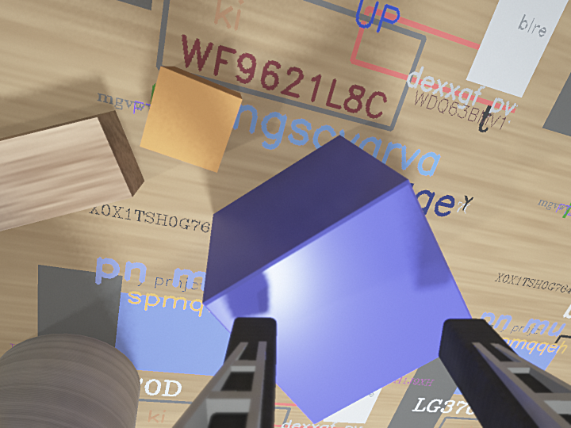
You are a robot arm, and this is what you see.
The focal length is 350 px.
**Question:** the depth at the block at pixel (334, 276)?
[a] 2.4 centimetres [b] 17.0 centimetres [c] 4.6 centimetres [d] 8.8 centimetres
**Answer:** d

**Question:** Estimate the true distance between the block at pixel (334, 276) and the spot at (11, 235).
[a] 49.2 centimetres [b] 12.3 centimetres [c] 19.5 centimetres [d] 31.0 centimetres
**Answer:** b

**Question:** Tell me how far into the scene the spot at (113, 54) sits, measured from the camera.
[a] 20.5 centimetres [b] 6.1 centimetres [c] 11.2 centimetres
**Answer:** c

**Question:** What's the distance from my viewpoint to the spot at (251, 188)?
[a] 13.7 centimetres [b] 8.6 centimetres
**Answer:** a

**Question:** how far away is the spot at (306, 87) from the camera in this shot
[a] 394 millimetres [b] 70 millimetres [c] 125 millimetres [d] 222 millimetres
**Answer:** c

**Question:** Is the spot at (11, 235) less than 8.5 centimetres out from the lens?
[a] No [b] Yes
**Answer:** a

